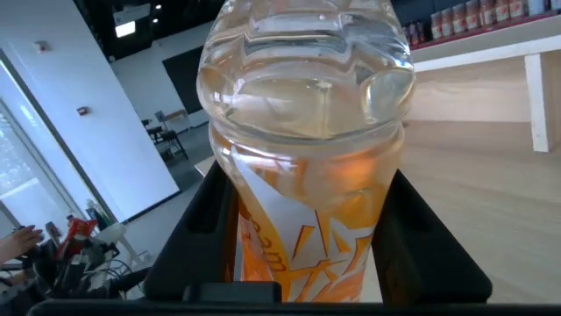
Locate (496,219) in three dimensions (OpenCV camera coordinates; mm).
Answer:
(286, 79, 377)

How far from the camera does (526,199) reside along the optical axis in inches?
15.14

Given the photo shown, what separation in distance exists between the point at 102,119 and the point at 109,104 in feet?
0.56

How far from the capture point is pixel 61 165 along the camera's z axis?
2.85 metres

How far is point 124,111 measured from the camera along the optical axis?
3.04 meters

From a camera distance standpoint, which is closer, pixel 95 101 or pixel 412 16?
pixel 412 16

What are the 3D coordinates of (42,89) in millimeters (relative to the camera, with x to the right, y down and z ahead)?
(-2290, -682, 2711)

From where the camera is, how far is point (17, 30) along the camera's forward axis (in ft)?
8.53

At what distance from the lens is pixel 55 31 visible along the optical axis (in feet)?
8.84

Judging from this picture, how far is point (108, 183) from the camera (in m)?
3.07

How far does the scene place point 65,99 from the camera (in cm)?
278.9

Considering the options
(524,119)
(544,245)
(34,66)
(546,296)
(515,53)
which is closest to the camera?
(546,296)

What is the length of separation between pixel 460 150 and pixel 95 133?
3.28 m

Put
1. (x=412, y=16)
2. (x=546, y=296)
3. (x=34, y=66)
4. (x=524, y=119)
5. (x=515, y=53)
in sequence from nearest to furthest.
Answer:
1. (x=546, y=296)
2. (x=515, y=53)
3. (x=524, y=119)
4. (x=412, y=16)
5. (x=34, y=66)

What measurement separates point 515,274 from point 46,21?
12.171 ft

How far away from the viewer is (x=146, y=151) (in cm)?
319.3

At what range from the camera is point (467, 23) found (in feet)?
5.79

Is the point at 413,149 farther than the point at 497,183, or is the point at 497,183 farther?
the point at 413,149

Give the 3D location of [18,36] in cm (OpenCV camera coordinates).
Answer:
(-241.7, -114.2, 260.5)

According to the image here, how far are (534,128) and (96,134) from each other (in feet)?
11.13

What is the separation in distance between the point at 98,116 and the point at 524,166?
3.36 metres

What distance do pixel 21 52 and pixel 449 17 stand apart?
359.0cm
